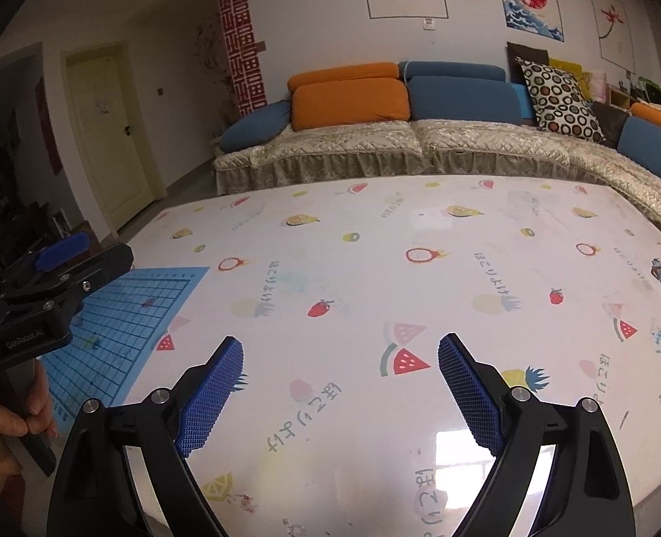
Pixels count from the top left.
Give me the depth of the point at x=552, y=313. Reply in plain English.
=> Judging by eye, the point at x=552, y=313 is 23.2 centimeters from the camera.
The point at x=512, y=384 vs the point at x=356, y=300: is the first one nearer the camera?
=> Yes.
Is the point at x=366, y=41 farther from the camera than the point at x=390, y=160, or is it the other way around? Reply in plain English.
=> In terms of distance to the camera, between the point at x=366, y=41 and the point at x=390, y=160 the larger belongs to the point at x=366, y=41.
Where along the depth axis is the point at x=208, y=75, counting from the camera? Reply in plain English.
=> The depth of the point at x=208, y=75 is 280.1 centimeters.
